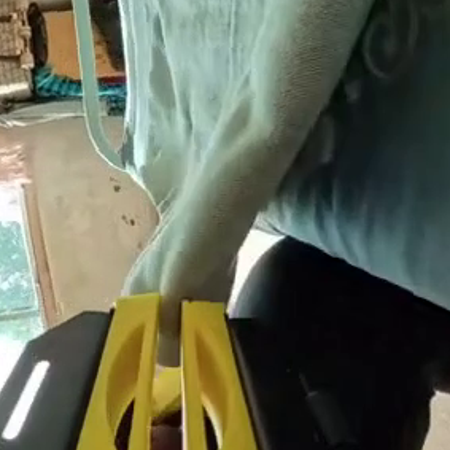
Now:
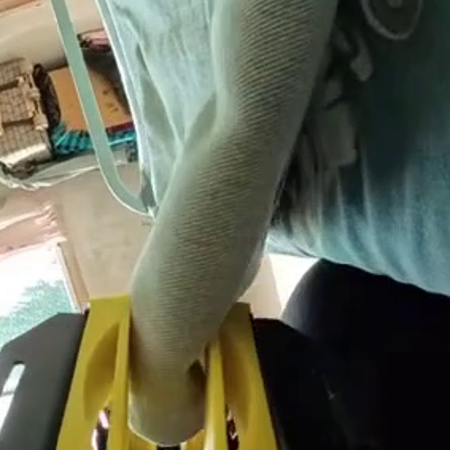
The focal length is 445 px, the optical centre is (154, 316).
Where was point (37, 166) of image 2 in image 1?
[15, 104]
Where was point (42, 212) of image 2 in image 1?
[10, 150]
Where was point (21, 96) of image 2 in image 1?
[12, 32]
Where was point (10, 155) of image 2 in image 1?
out of view
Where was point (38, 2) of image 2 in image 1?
out of view
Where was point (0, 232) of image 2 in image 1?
out of view
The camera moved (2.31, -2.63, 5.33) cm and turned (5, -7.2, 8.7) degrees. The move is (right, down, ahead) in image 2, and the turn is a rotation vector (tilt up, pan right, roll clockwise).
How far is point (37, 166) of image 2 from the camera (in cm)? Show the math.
Same point in image 1: (15, 104)
Lens distortion: too large to triangulate
Estimated depth ≈ 258.0 cm
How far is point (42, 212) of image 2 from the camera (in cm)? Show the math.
Same point in image 1: (10, 150)
Lens distortion: too large to triangulate
Estimated depth ≈ 310.6 cm
